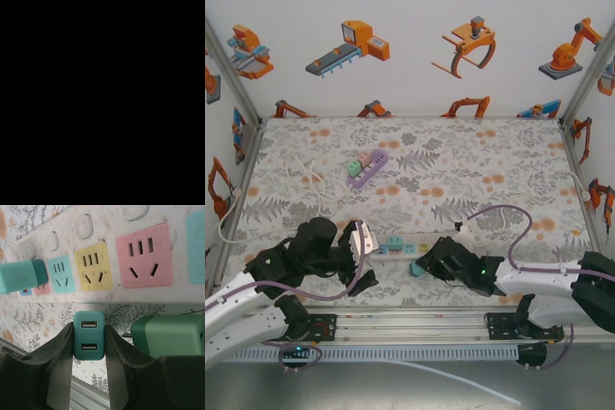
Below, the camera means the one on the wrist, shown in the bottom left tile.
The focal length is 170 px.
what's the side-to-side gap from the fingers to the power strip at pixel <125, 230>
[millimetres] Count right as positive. 22
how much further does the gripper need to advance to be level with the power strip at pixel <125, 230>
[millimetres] 20
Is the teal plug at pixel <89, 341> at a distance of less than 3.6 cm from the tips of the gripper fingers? Yes.
